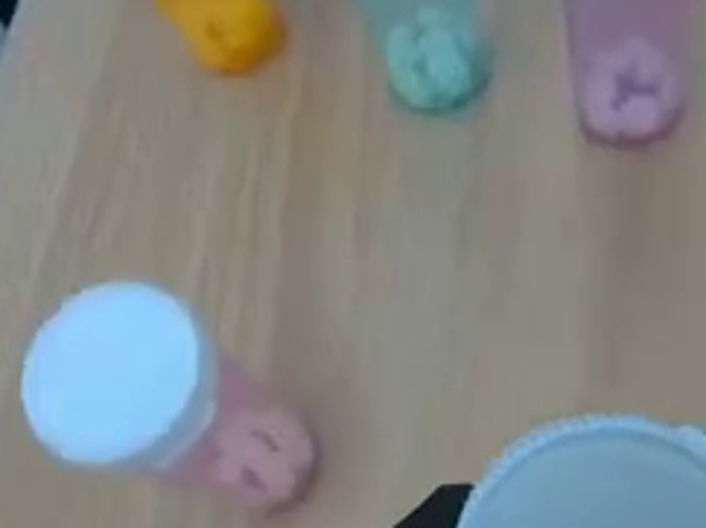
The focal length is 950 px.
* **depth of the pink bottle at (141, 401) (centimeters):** 12.9
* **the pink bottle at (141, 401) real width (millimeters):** 23
